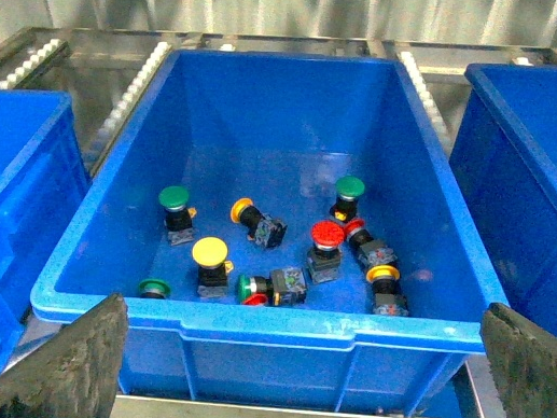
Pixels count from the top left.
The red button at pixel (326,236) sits 50.8 centimeters from the camera.
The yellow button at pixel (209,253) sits 47.9 centimeters from the camera.
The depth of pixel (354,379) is 36.9 centimeters.
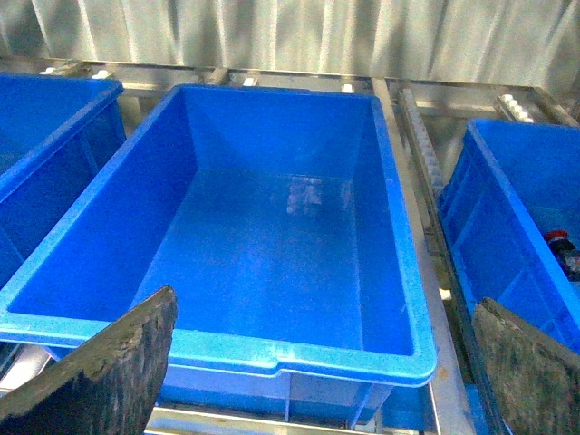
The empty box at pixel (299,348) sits 25.5 centimeters from the camera.
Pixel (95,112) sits 56.1 centimeters from the camera.
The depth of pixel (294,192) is 69.9 centimeters.
